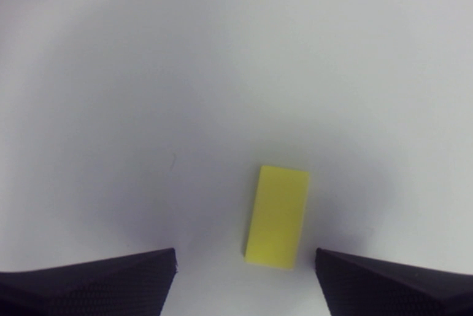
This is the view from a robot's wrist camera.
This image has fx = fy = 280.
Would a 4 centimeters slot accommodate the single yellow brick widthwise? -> yep
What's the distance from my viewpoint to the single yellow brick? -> 11.6 centimeters
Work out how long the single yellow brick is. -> 4.2 centimeters
